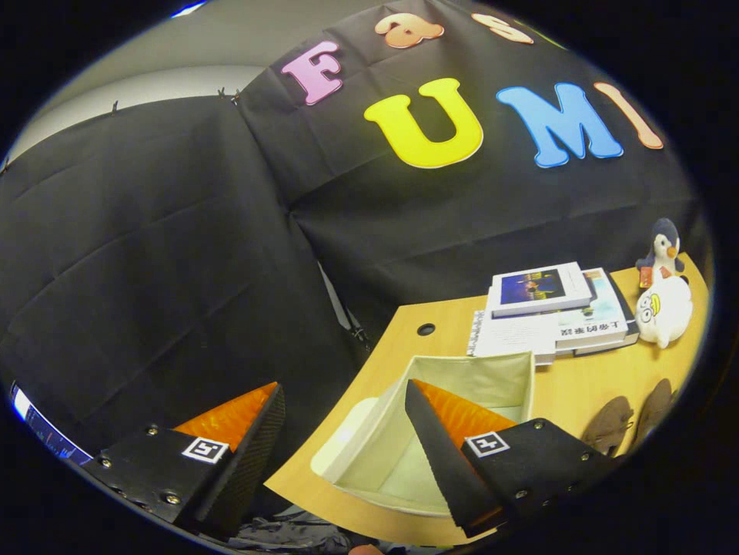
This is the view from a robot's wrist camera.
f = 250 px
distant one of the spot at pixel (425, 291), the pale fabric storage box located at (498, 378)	spot at pixel (425, 291)
